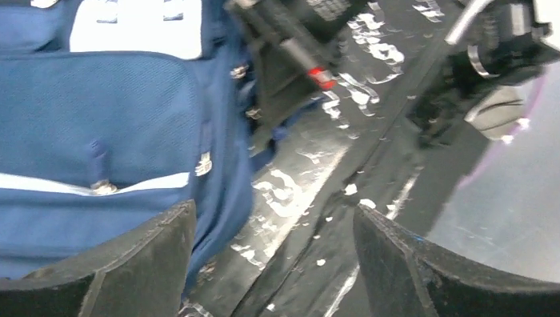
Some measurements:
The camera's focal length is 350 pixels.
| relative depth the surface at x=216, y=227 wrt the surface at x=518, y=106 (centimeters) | -17.9 |
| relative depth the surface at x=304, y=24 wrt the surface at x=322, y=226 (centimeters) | -15.7 |
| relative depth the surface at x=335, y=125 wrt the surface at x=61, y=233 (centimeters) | 17.9 |
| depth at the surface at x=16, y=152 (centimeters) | 26.5 |
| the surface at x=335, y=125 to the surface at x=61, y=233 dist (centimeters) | 31.5 |
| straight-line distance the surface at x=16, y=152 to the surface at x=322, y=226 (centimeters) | 31.3 |
